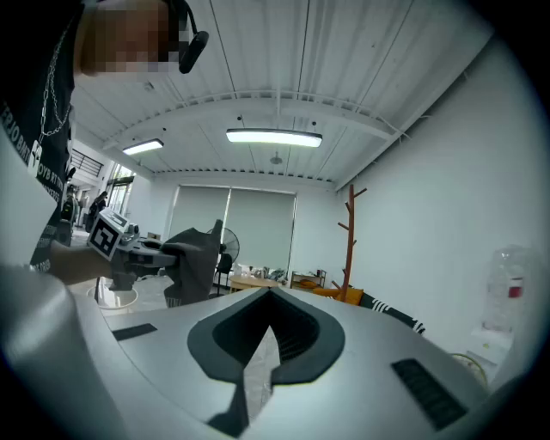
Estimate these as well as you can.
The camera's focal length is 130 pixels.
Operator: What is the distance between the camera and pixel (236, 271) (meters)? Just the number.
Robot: 2.90
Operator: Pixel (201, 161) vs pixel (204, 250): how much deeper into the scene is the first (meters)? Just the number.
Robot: 2.37
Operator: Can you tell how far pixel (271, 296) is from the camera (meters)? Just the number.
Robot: 0.10
